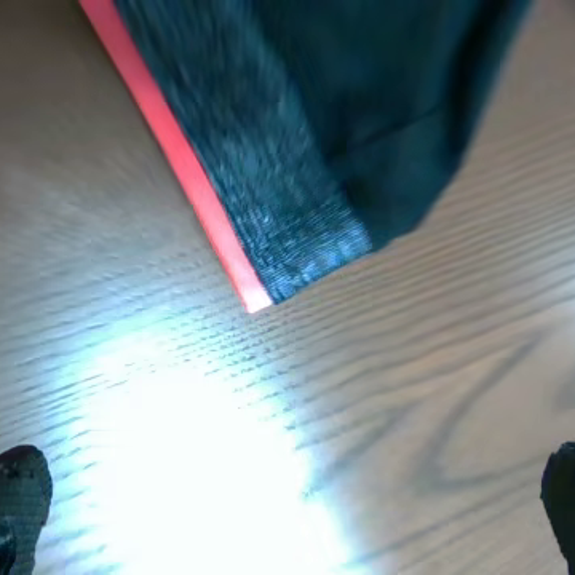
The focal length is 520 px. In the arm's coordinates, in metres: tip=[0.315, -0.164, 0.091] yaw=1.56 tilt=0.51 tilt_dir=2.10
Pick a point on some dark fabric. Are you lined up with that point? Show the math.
Dark fabric: at (325, 90)
Going straight down, the gripper lands at: (174, 329)
Error right in the picture ≈ 0.057 m
Error up in the picture ≈ 0.085 m
Picture right, in the arm's axes = (cos(yaw), sin(yaw)) = (cos(1.56), sin(1.56)) = (0.011, 1.000)
Picture up, in the arm's axes = (-sin(yaw), cos(yaw)) = (-1.000, 0.011)
Move = error right × picture right + error up × picture up = 0.057 × (0.011, 1.000) + 0.085 × (-1.000, 0.011) = (-0.084, 0.058) m
Target = tip + move = (0.315, -0.164) + (-0.084, 0.058) = (0.231, -0.106) m
Length of the move = √((-0.084)² + 0.058²) = 0.102 m
Lined up (within 0.02 m)? 0.102 ≥ 0.02, so no
